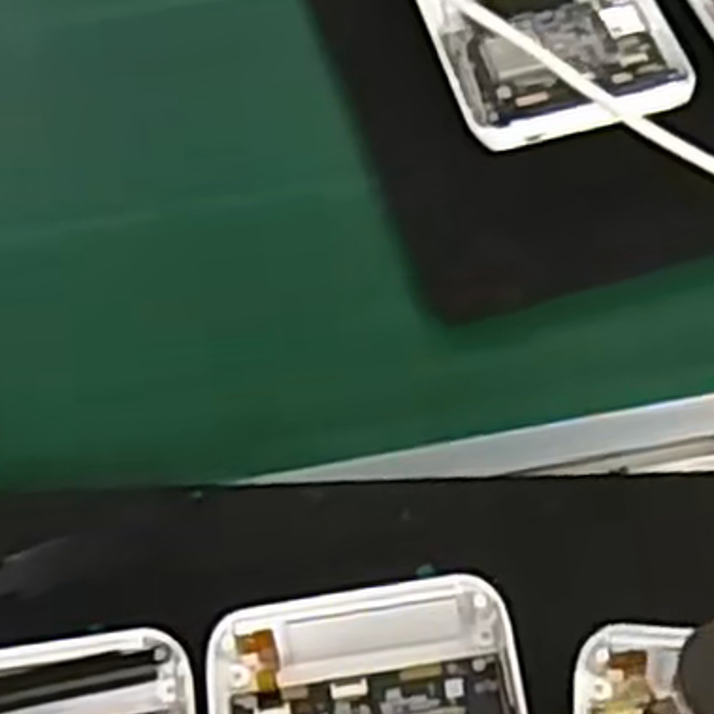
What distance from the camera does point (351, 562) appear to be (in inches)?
16.88

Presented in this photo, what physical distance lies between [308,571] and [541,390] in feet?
0.370

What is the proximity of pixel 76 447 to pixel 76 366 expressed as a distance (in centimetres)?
2.8

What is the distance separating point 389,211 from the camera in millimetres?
522

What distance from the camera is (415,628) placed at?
0.408 metres

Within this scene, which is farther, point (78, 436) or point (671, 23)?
point (671, 23)

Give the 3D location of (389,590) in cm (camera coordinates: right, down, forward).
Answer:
(1.0, 7.5, 41.3)

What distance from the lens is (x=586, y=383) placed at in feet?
1.554

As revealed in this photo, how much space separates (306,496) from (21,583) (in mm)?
99

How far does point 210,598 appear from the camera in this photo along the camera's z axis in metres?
0.422

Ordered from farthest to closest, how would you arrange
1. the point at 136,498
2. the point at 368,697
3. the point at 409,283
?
the point at 409,283 → the point at 136,498 → the point at 368,697

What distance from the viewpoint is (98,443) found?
450 mm

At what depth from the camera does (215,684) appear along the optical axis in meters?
0.407

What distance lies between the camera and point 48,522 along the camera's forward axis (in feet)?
1.455

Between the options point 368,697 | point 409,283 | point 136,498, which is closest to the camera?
point 368,697

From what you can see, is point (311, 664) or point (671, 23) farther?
point (671, 23)

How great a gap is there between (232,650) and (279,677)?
0.056 ft

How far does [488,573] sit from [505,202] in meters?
0.160

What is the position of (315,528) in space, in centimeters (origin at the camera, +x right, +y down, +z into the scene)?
(-1.4, 5.9, 44.1)

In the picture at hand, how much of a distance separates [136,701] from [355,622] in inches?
2.86

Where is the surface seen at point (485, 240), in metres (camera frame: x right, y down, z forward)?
(0.050, -0.046, 0.503)

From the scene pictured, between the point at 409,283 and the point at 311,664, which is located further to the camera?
the point at 409,283

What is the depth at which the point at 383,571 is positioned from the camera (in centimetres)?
42.4
